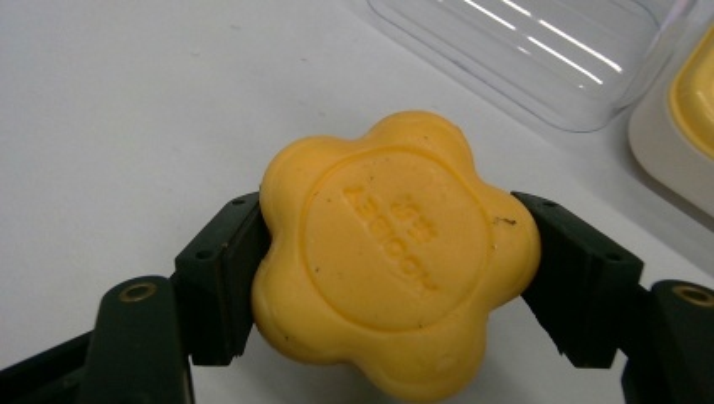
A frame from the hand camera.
**Would you mind estimating how wide the flower-shaped yellow soap at (404, 251) is?**
Approx. 5.6 cm

**Where along the depth axis is the flower-shaped yellow soap at (404, 251), counting from the camera?**
Approx. 6.7 cm

